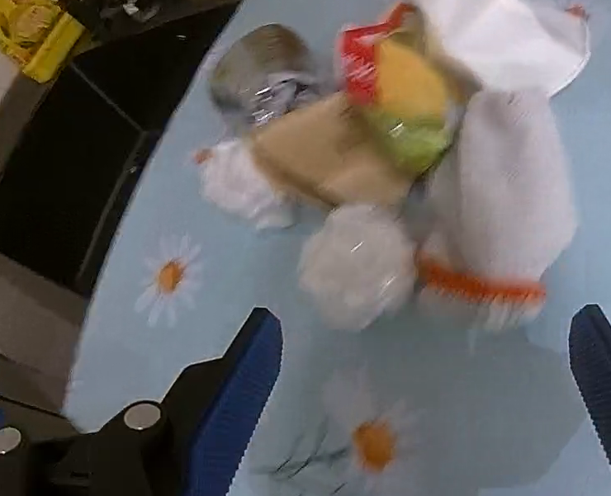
Find the depth of the spot at (x=172, y=201).
The depth is 351 millimetres.

Tell me which of the spot at (x=139, y=98) and the spot at (x=236, y=326) sits nearer to the lens.
the spot at (x=236, y=326)

Need depth of the spot at (x=509, y=351) from the camera.
Somewhere near 189 millimetres.

how far away is the spot at (x=404, y=379) from the camera in this shot
I'd say 210 millimetres.

Depth-wise, which is further back, the spot at (x=14, y=90) or the spot at (x=229, y=143)?
The more distant is the spot at (x=14, y=90).

